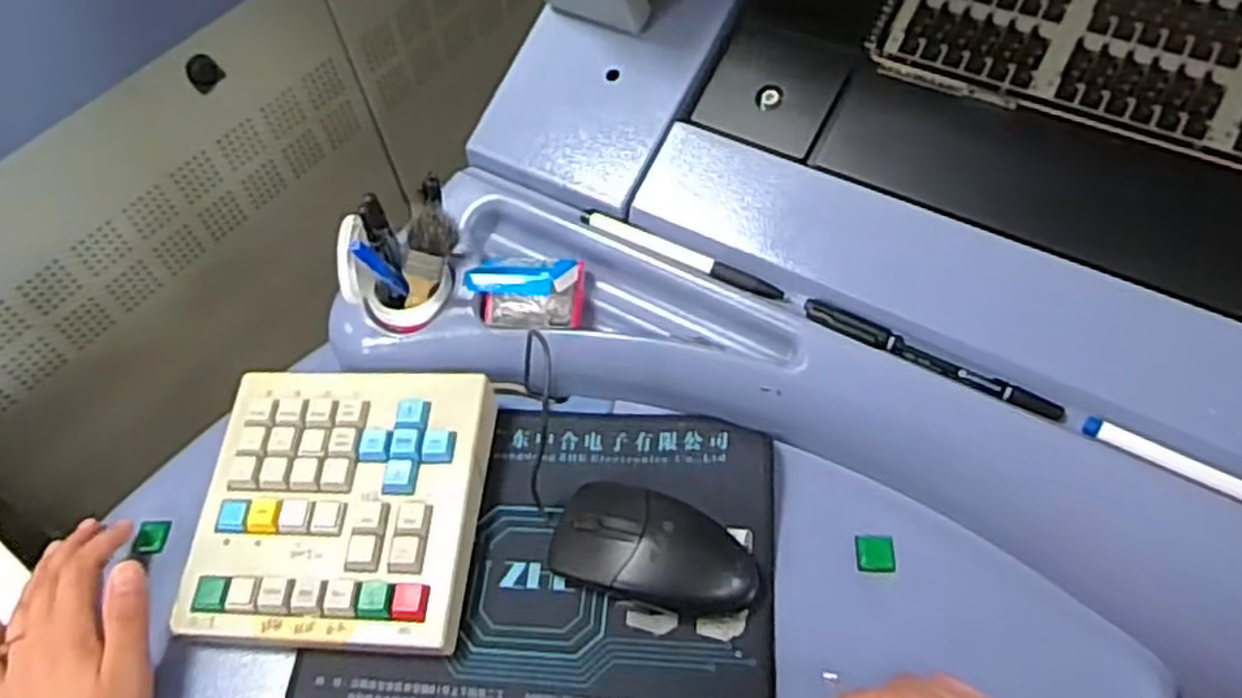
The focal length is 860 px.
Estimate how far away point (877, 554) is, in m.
0.479
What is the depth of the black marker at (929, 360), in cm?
46.4
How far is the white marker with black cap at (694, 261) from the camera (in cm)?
51.7
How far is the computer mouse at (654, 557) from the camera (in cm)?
46.5
